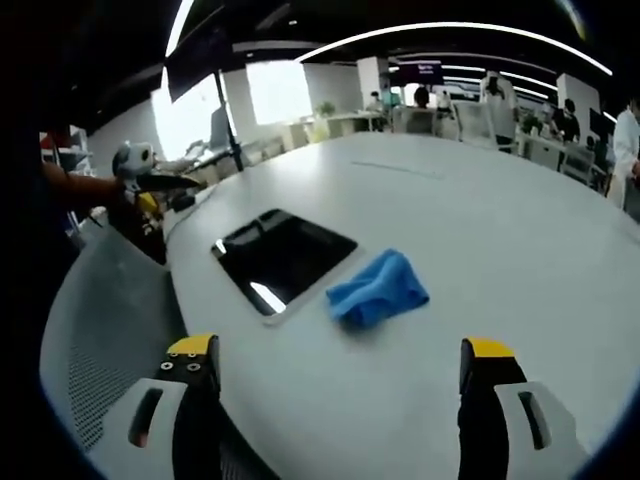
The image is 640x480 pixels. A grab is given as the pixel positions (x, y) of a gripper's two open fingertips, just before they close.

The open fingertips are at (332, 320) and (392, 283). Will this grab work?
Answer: No

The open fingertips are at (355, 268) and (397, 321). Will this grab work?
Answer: Yes

